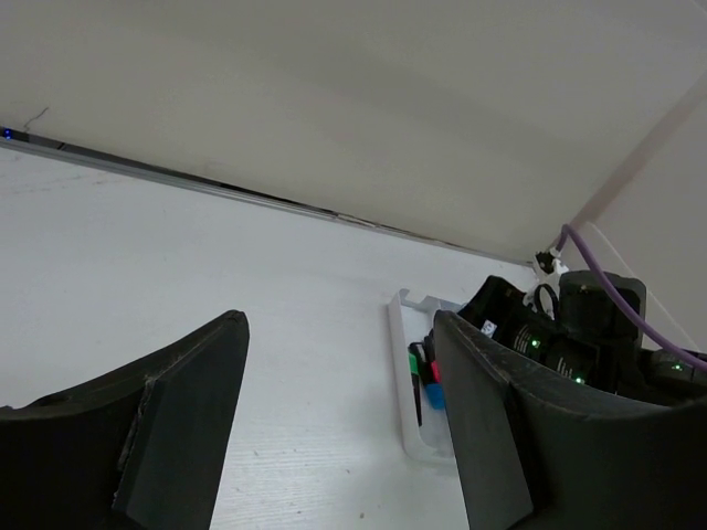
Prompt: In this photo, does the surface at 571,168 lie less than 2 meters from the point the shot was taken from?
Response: yes

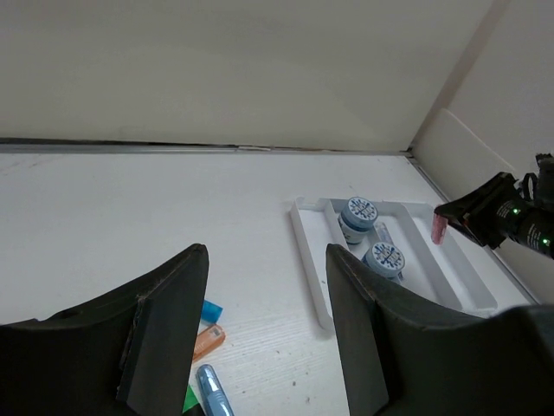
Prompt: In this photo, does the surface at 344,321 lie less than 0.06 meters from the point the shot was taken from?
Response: no

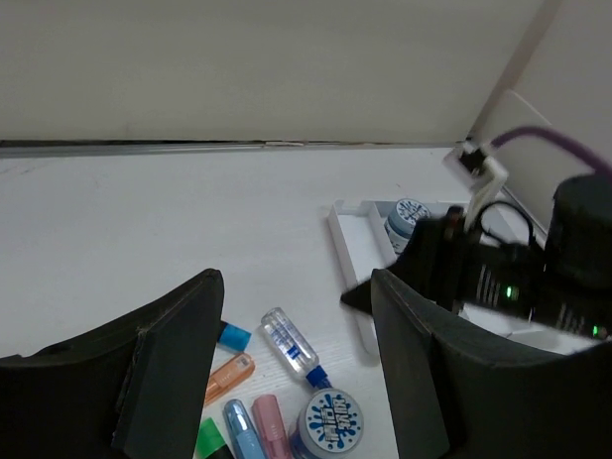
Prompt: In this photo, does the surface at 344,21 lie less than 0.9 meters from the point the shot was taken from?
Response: yes

